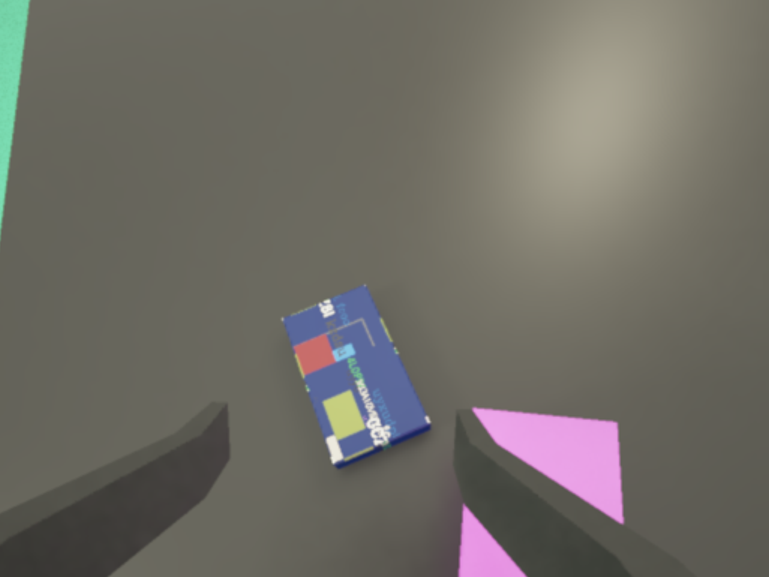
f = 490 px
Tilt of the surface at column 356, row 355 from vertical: 90°
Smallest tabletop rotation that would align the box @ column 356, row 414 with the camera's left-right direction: 68°
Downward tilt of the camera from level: 58°
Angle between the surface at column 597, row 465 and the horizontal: 0°
